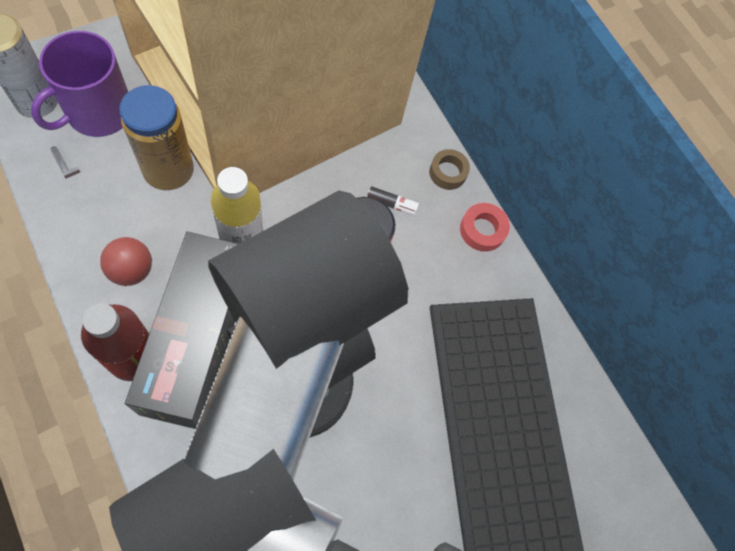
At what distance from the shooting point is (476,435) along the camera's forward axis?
2.474ft

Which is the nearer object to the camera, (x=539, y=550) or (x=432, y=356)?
(x=539, y=550)

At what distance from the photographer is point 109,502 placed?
1.290m

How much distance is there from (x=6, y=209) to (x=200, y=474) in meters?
1.315

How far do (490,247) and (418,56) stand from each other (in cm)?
24.8

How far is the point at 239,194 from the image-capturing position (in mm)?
696

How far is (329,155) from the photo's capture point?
86.9 cm

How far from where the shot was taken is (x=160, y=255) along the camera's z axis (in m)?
0.805

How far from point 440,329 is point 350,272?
0.403 metres

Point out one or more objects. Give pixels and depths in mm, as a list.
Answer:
- bottle (114, 338): 641 mm
- can (20, 69): 767 mm
- ball (126, 261): 741 mm
- jar (157, 137): 727 mm

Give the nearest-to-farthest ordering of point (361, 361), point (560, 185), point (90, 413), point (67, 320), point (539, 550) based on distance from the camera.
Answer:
point (361, 361)
point (539, 550)
point (67, 320)
point (560, 185)
point (90, 413)

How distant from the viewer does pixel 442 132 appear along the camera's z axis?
91.2 centimetres

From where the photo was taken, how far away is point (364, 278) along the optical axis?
1.355ft

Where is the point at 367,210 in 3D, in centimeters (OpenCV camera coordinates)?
(0.0, -4.1, 42.2)

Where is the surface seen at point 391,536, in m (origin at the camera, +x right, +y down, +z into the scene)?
(0.026, 0.281, 0.719)

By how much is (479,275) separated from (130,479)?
46.8 cm

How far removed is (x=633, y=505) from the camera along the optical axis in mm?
759

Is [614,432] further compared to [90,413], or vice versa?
[90,413]
